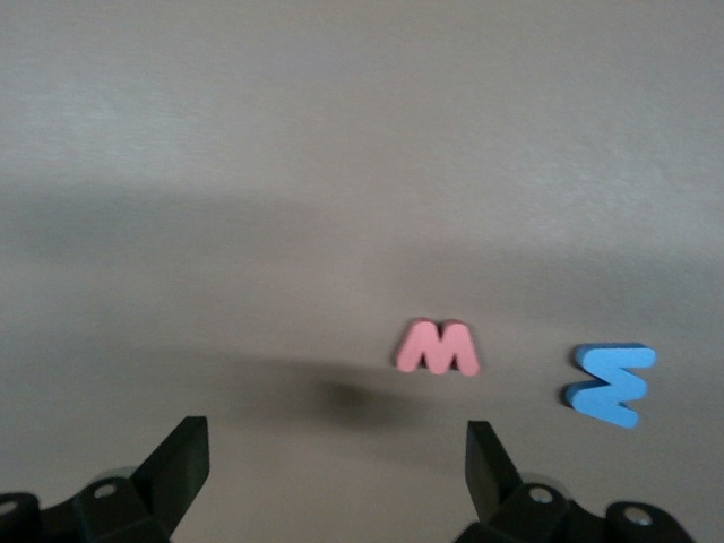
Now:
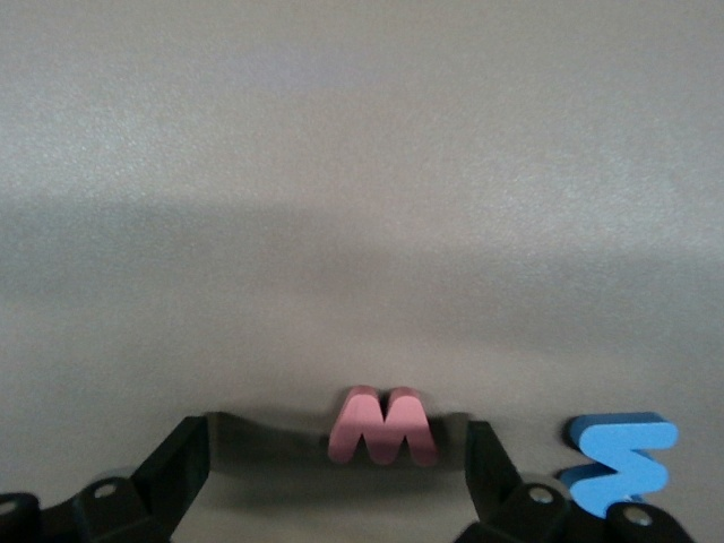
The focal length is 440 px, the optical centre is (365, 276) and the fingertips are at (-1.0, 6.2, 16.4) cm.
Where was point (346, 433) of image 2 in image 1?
[411, 350]
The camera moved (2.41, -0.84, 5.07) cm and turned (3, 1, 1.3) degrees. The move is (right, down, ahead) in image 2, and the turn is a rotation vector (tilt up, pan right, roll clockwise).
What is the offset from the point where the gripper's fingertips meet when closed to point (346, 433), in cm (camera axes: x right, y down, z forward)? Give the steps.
Match in image 1: (411, 350)
Lens distortion: small
Without the rotation = (411, 350) rotated by (-3, -1, -1.3) degrees = (406, 373)
Shift in x = 406 − 346 = 60 px
Pixels from centre = 406 − 365 = 41 px
Depth = (focal length × move right − pixels from centre × move ahead) / shift = (440 × 2.41 − 41 × 5.07) / 60 = (1060.4 − 207.87) / 60 = 852.53 / 60 = 14.2 cm
Right of the camera = (x − centre x) × depth / focal length = (346 − 365) × 14.2 / 440 = -0.6 cm
Down from the camera = (y − centre y) × depth / focal length = (433 − 276) × 14.2 / 440 = 5.1 cm
Offset = (right, down, depth) − fingertips = (-0.6, 5.1, 14.2) − (-1.0, 6.2, 16.4) = (0.4, -1.1, -2.2) cm
Would closing now pinch that exact spot? maybe
